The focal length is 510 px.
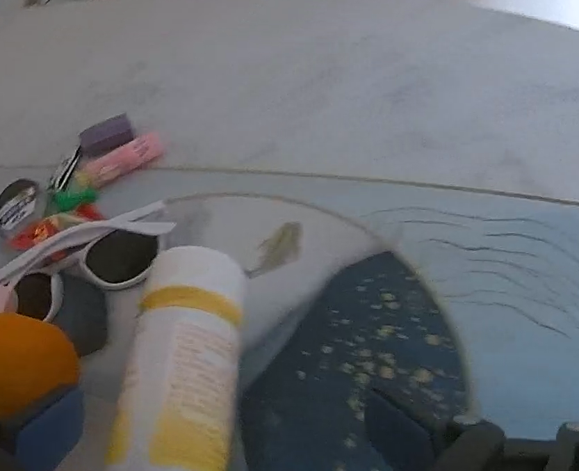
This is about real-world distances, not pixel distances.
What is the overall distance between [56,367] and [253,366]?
3.44 inches

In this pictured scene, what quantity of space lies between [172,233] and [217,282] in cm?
8.5

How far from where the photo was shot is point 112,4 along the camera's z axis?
20.58 inches

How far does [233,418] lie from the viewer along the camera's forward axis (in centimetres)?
21.2

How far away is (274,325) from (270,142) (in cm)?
13.9

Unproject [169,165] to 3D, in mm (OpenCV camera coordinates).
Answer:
(-76, -45, 325)

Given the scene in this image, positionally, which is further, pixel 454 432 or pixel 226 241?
pixel 226 241

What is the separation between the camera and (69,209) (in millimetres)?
294

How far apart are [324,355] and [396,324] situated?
1.53 inches

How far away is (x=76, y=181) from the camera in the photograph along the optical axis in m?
0.30

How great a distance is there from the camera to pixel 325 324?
244mm

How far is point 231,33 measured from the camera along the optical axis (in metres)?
0.45

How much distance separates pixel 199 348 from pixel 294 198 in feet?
0.44

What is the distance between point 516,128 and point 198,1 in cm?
34.4

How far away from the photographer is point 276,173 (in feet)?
1.04

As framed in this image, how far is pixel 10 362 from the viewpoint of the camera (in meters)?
0.18

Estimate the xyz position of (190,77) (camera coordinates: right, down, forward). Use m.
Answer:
(-0.077, -0.128, 0.399)

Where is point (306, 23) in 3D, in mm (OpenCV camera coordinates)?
(20, -197, 456)

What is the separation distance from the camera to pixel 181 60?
41.9 centimetres

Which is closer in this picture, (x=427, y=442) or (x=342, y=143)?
(x=427, y=442)

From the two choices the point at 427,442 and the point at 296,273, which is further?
the point at 296,273

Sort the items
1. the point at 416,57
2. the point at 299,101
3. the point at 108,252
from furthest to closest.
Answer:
the point at 416,57 > the point at 299,101 > the point at 108,252

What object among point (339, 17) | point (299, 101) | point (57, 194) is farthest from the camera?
point (339, 17)
